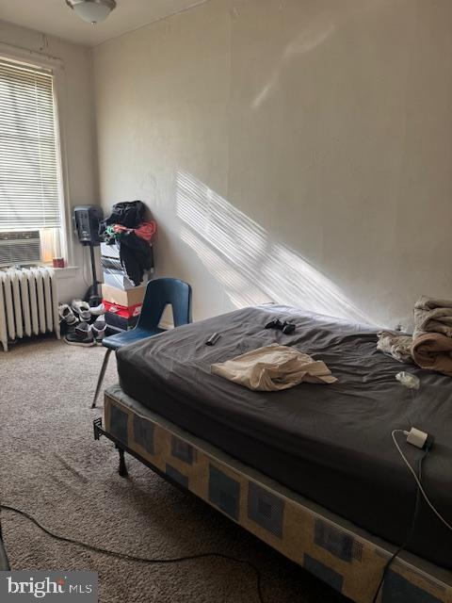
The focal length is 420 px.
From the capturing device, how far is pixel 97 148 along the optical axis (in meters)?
4.46

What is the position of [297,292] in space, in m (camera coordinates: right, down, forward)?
(0.52, -0.07, 3.05)

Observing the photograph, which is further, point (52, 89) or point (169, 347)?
point (52, 89)

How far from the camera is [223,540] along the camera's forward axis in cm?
169

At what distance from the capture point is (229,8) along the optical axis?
3082 mm

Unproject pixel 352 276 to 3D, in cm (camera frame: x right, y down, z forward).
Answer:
(84, -16, 277)

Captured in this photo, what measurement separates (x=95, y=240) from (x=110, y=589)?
134 inches

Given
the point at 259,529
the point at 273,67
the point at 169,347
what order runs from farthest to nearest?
the point at 273,67 → the point at 169,347 → the point at 259,529

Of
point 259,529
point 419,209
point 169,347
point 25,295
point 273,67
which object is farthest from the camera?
point 25,295

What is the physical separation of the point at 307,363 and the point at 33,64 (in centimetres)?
388

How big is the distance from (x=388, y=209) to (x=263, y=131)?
3.64ft

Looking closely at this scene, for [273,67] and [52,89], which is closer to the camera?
[273,67]

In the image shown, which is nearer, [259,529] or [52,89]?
[259,529]

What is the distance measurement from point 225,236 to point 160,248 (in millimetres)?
855

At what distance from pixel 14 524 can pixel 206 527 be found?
0.81 meters

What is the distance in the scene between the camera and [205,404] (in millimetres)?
1632

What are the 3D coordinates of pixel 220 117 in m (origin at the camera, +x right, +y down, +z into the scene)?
(-0.04, -1.45, 3.29)

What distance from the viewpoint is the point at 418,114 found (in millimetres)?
2346

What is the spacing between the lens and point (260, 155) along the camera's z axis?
3.09 metres

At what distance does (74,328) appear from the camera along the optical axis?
416 centimetres

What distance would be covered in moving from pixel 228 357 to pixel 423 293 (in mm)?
1315

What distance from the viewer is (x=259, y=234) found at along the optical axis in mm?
3199

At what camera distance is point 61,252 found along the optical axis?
175 inches
